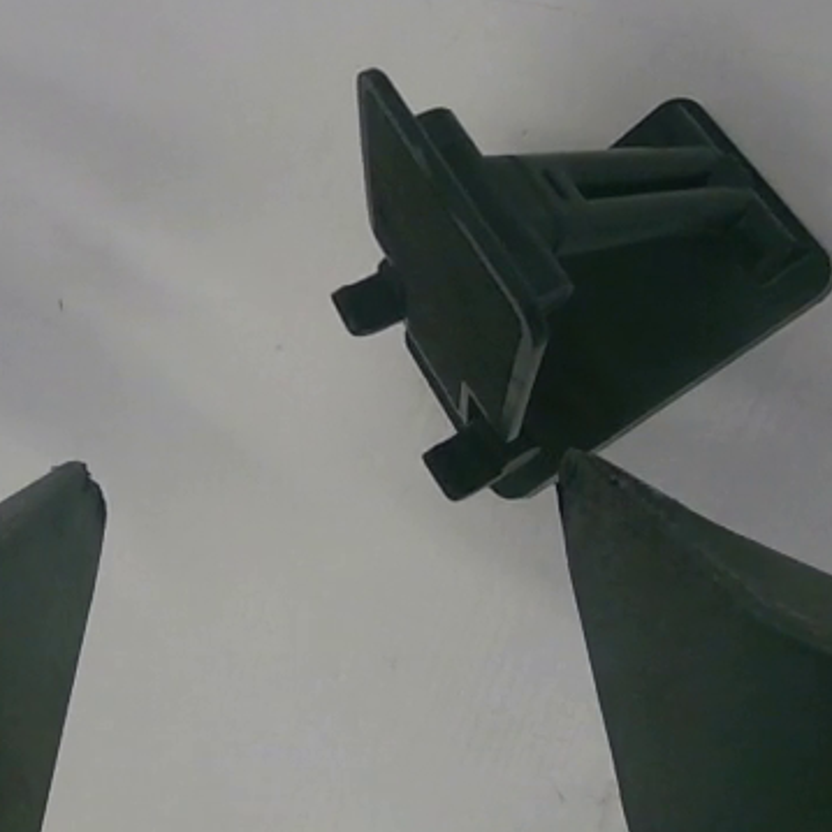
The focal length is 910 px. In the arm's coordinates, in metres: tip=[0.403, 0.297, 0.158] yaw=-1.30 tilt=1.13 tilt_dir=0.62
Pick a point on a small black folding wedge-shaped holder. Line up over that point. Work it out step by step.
Small black folding wedge-shaped holder: at (575, 334)
Spot straight below the gripper: (620, 485)
Error right in the picture ≈ -0.008 m
Error up in the picture ≈ 0.044 m
Picture right, in the arm's axes = (cos(yaw), sin(yaw)) = (cos(-1.30), sin(-1.30)) = (0.267, -0.964)
Picture up, in the arm's axes = (-sin(yaw), cos(yaw)) = (0.964, 0.267)
Move = error right * picture right + error up * picture up = -0.008 * (0.267, -0.964) + 0.044 * (0.964, 0.267) = (0.040, 0.019) m
Goal = tip + move = (0.403, 0.297) + (0.040, 0.019) = (0.443, 0.316) m
Length of the move = sqrt(0.040^2 + 0.019^2) = 0.044 m
Lined up already (within 0.02 m)? 0.044 >= 0.02, so no
